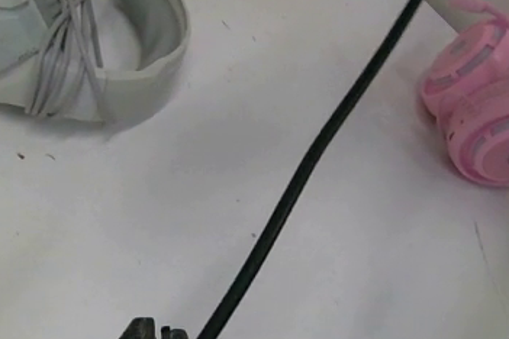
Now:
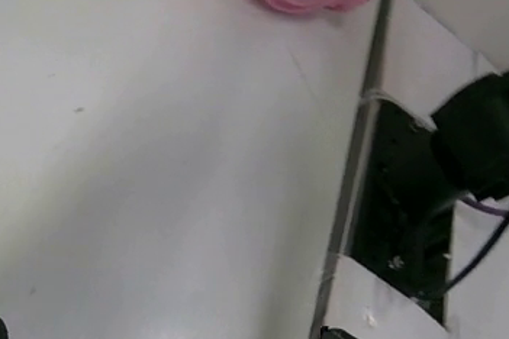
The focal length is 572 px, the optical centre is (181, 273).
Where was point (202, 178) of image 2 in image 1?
[351, 322]
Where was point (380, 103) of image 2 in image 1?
out of view
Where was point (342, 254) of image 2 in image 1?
out of view
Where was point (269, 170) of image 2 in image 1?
[422, 329]
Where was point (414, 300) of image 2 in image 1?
out of view
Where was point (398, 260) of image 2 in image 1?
out of view
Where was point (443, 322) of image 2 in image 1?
out of view
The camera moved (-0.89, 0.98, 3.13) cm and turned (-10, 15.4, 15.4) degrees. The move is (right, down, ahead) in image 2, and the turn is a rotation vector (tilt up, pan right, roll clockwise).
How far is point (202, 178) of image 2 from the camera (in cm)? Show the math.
Match in image 1: (351, 322)
Lens distortion: small
Without the rotation = (351, 322) rotated by (10, -15.4, -15.4) degrees = (188, 197)
Parallax in y = 197 - 178 = 19 px
Pixels from centre = 197 - 273 = -76 px
Depth = (focal length · move down - pixels from centre · move ahead) / parallax = (572 · 0.98 - (-76) · 3.13) / 19 = (560.56 - (-237.88)) / 19 = 798.44 / 19 = 42.0 cm
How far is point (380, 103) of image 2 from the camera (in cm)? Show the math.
Match in image 1: out of view, so can't triangulate
Estimated depth ≈ 55.0 cm
